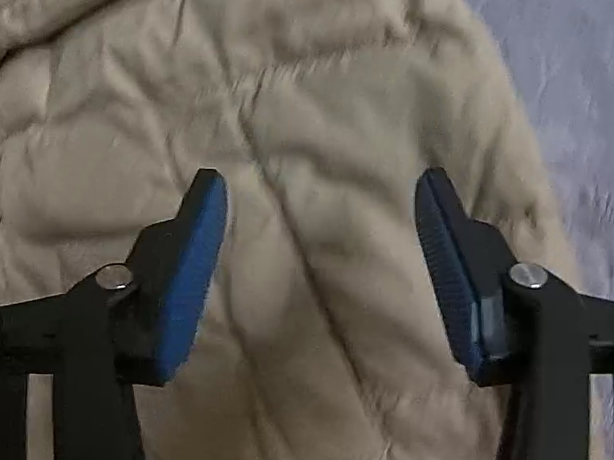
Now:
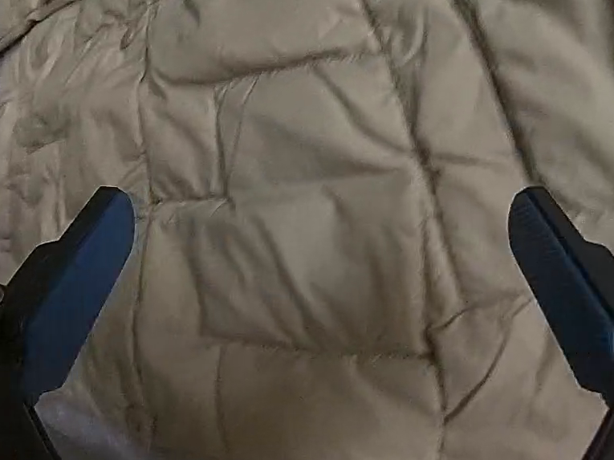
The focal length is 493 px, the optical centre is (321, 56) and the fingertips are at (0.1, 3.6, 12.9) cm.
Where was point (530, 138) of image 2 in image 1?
[347, 327]
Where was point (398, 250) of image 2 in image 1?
[231, 415]
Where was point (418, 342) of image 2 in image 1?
out of view
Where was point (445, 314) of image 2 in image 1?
out of view
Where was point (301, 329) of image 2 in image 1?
out of view
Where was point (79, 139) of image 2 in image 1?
out of view
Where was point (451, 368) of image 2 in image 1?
out of view
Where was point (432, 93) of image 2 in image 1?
[243, 276]
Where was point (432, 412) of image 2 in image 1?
out of view
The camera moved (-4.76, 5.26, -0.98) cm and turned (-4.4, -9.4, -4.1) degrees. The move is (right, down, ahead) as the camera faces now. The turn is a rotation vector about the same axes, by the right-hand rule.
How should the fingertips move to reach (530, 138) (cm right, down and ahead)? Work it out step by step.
Match in image 1: (347, 327)
Lens distortion: too large to triangulate
Estimated depth ~ 16.3 cm
Right of the camera ~ 7.5 cm
Down from the camera ~ 2.9 cm
Offset = (right, down, depth) - fingertips = (7.5, 2.9, 16.3) - (0.1, 3.6, 12.9) = (7.4, -0.7, 3.4) cm
Is that point where the fingertips would close? no
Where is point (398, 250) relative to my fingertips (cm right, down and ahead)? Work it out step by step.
Match in image 1: (231, 415)
Lens distortion: too large to triangulate
Estimated depth ~ 17.3 cm
Right of the camera ~ 2.9 cm
Down from the camera ~ 7.2 cm
Offset = (right, down, depth) - fingertips = (2.9, 7.2, 17.3) - (0.1, 3.6, 12.9) = (2.8, 3.6, 4.4) cm
Is that point where the fingertips would close? no
